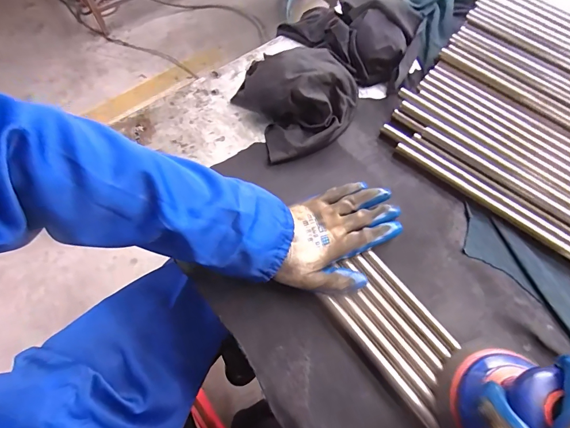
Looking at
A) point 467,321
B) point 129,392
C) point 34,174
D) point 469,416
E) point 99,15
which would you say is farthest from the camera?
point 99,15

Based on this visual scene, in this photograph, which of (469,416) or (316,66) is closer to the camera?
(469,416)

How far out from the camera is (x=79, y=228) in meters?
0.287

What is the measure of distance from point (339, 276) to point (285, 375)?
0.368 feet

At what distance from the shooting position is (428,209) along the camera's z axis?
1.422 feet

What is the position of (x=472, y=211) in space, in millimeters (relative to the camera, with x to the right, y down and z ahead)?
(234, -3, 431)

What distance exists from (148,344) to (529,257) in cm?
48.1

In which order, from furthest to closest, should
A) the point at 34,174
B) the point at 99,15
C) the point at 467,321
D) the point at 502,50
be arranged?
the point at 99,15 > the point at 502,50 > the point at 467,321 > the point at 34,174

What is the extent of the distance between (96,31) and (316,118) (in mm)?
1558

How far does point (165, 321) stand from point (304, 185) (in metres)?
0.256

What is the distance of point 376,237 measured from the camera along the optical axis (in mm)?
387

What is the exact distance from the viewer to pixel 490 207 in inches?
17.04

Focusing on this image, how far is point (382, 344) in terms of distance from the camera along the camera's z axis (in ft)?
1.215

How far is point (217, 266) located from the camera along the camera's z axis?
0.329 meters

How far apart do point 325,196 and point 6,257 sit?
1.195 metres

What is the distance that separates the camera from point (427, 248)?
412 mm

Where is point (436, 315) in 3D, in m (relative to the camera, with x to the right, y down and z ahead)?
(0.167, 0.112, 0.382)

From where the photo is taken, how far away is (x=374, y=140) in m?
0.478

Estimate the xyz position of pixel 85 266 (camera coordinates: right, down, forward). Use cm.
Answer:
(-65.0, 17.1, 113.1)

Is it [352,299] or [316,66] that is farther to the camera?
[316,66]

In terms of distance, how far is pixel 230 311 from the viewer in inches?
14.70

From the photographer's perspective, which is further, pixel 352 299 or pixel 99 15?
pixel 99 15

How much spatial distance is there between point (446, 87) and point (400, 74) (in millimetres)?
68
